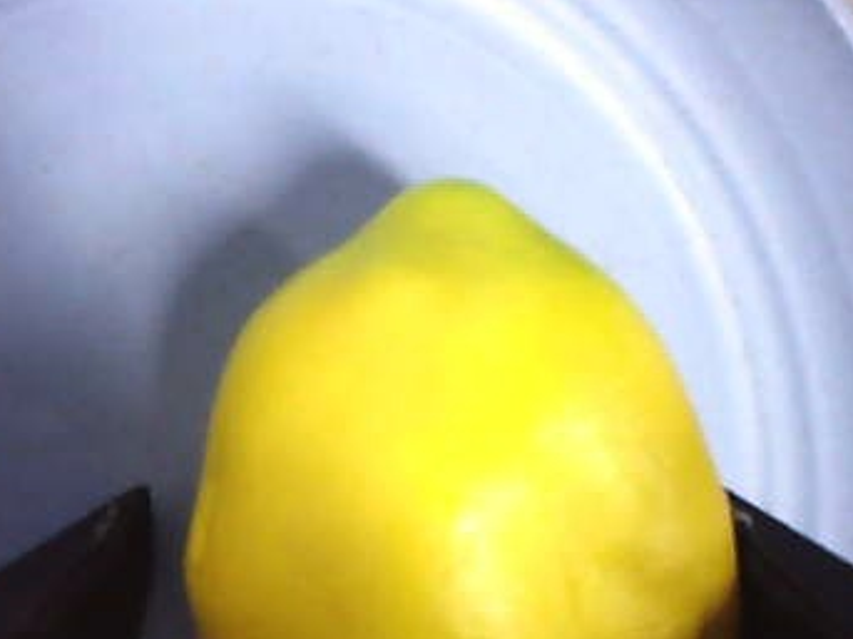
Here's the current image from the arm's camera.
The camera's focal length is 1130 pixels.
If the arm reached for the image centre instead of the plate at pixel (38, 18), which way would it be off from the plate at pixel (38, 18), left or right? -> right
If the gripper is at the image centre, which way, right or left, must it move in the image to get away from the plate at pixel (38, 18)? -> right
